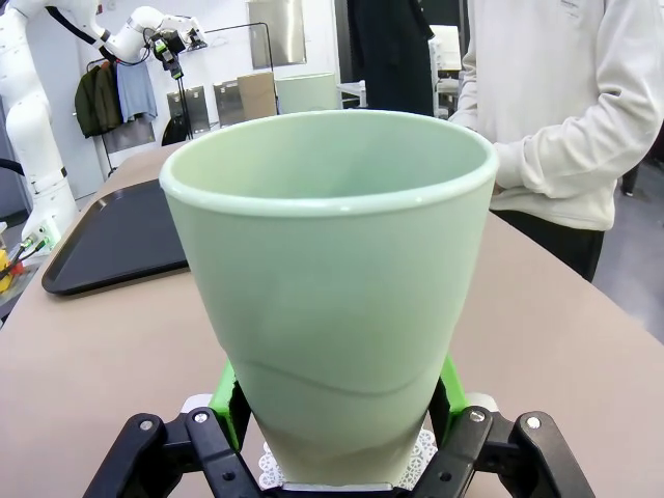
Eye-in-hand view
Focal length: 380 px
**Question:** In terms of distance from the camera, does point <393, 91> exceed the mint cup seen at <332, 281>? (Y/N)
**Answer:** Y

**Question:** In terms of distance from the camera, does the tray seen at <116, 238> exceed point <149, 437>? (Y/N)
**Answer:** Y

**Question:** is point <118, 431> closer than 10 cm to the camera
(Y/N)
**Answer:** N

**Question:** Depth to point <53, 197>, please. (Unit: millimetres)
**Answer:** 723 mm

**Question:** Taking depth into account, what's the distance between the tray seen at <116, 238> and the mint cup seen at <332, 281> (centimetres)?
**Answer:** 49.1 cm

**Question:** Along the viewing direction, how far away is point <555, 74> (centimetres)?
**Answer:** 44.6 cm

